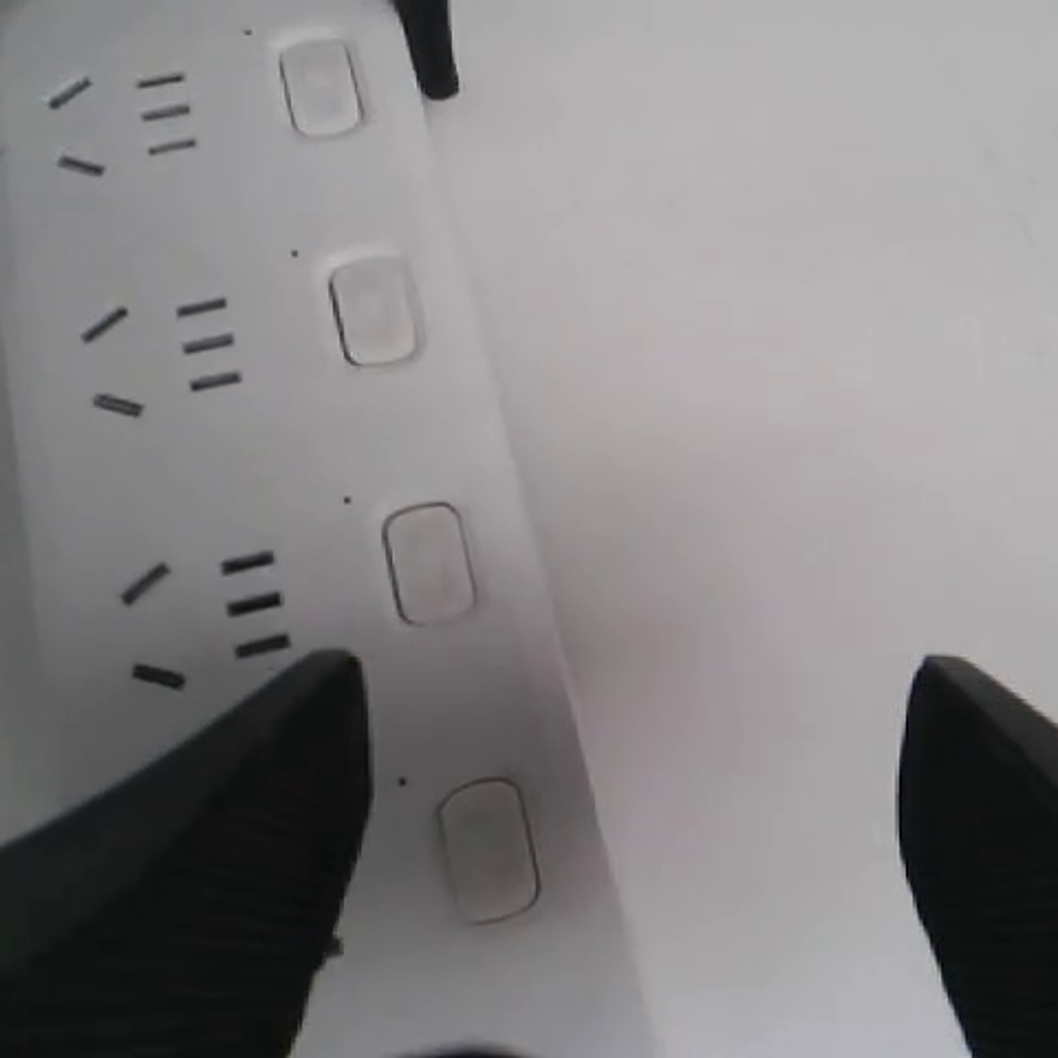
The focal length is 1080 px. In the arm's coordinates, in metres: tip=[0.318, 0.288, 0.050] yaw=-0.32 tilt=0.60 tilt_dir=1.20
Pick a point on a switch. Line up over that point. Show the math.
Switch: at (483, 849)
Spot straight below the gripper: (609, 774)
Gap right in the picture ≈ -0.019 m
Gap up in the picture ≈ -0.009 m
Picture right, in the arm's axes = (cos(yaw), sin(yaw)) = (cos(-0.32), sin(-0.32)) = (0.949, -0.315)
Picture up, in the arm's axes = (-sin(yaw), cos(yaw)) = (0.315, 0.949)
Move = gap right · picture right + gap up · picture up = -0.019 · (0.949, -0.315) + (-0.009) · (0.315, 0.949) = (-0.021, -0.003) m
Goal = tip + move = (0.318, 0.288) + (-0.021, -0.003) = (0.297, 0.285) m
Length of the move = √((-0.021)² + (-0.003)²) = 0.021 m
Already lined up (within 0.02 m)? 0.021 ≥ 0.02, so no
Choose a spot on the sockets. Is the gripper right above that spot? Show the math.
Sockets: at (195, 618)
Spot straight below the gripper: (609, 774)
Gap right in the picture ≈ -0.061 m
Gap up in the picture ≈ 0.021 m
Picture right, in the arm's axes = (cos(yaw), sin(yaw)) = (cos(-0.32), sin(-0.32)) = (0.949, -0.315)
Picture up, in the arm's axes = (-sin(yaw), cos(yaw)) = (0.315, 0.949)
Move = gap right · picture right + gap up · picture up = -0.061 · (0.949, -0.315) + 0.021 · (0.315, 0.949) = (-0.051, 0.039) m
Goal = tip + move = (0.318, 0.288) + (-0.051, 0.039) = (0.267, 0.327) m
Length of the move = √((-0.051)² + 0.039²) = 0.064 m
Lined up (within 0.02 m)? 0.064 ≥ 0.02, so no
